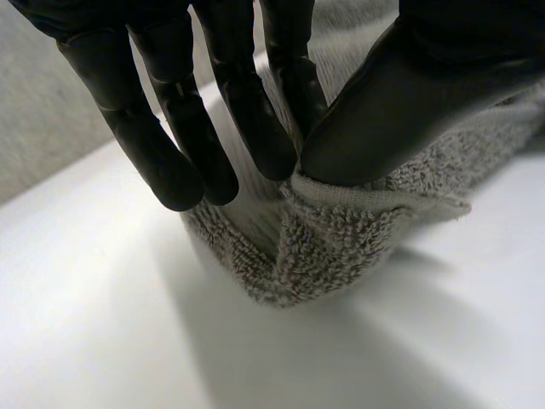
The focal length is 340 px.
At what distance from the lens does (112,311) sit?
185mm

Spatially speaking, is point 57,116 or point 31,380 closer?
point 31,380

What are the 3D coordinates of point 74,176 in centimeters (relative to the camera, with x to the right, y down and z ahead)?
(-28.5, -4.4, 47.6)

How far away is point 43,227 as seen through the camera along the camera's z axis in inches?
13.88

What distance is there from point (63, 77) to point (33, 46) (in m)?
0.05

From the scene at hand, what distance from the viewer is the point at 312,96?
0.14 meters

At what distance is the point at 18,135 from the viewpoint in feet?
1.65

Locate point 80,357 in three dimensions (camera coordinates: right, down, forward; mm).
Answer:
(-97, 76, 167)

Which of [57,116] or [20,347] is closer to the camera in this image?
[20,347]

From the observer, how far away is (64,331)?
19.0cm

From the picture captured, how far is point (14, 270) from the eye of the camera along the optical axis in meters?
0.29

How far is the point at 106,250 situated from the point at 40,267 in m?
0.07

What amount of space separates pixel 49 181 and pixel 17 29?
21.6cm

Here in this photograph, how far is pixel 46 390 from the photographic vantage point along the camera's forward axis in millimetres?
160

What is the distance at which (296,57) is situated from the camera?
14.0 cm

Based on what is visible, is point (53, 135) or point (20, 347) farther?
point (53, 135)

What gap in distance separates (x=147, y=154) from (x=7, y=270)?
280 millimetres

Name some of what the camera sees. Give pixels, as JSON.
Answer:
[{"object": "towel", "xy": [332, 239]}]
